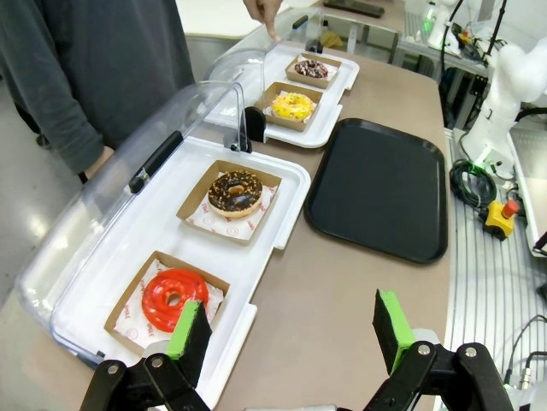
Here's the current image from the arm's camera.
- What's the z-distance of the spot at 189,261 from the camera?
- 45.9 centimeters.
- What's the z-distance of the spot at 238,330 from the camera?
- 38.3 centimeters.
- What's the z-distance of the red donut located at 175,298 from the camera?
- 39.9 centimeters.
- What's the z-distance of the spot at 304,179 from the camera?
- 55.1 centimeters.
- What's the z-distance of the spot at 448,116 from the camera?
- 191.9 centimeters.
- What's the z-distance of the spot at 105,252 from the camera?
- 46.5 centimeters.
